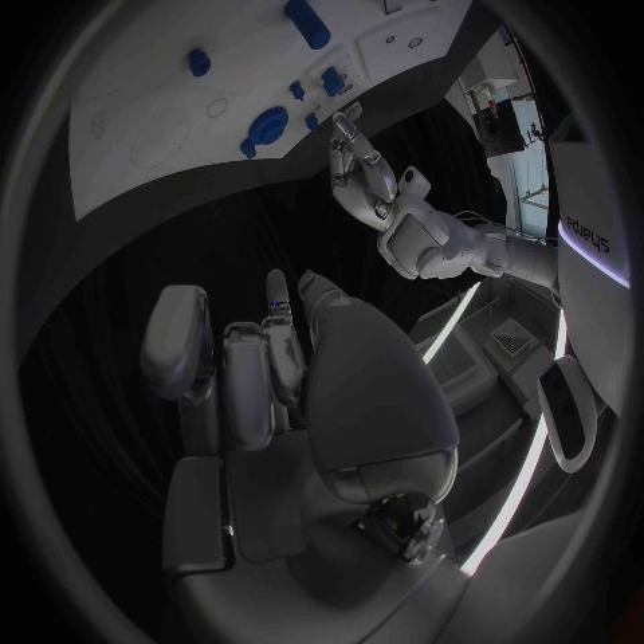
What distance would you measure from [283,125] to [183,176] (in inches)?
6.20

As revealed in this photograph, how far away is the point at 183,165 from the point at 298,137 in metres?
0.25

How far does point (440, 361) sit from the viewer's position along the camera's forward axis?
2023 mm

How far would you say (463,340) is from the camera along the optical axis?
2047 mm

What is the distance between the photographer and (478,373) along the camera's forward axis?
5.655ft

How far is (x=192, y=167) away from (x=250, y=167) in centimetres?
16.6

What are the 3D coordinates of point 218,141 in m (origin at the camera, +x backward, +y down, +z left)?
(-0.170, -0.189, 0.131)

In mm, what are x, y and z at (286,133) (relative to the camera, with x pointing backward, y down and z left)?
(-266, -281, 59)

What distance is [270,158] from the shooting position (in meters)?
0.33

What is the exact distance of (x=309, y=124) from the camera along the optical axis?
0.25m

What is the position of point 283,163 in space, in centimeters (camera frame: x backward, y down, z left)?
(-40.7, -33.7, 9.1)

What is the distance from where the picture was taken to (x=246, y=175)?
0.33 m

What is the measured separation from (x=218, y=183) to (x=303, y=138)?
0.21 meters

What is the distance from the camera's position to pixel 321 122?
0.28m

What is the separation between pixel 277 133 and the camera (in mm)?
211

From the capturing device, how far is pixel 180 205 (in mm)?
243

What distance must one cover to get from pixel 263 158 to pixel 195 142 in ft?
0.68
